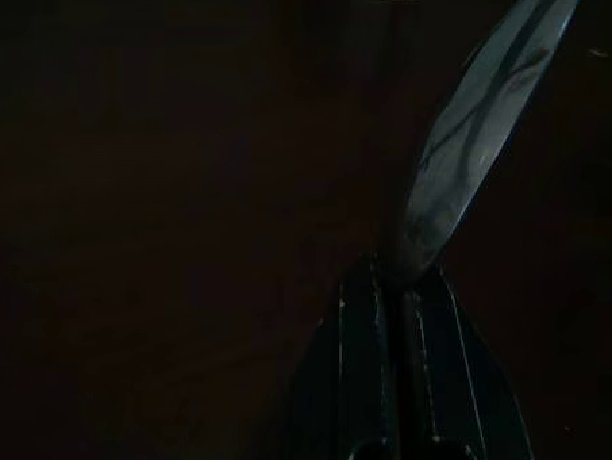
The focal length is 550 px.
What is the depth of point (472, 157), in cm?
7.8
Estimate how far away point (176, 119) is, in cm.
30.7
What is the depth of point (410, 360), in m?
0.074
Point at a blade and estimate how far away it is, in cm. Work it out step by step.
Pixel: (487, 104)
Edge pixels: (455, 90), (516, 123)
Span in the image = √((516 − 455)² + (123 − 90)²) = 69 px
True span ≈ 1.0 cm
Distance from the camera = focal length × true span / span in the image = 550 × 1.0 / 69 = 8.0 cm
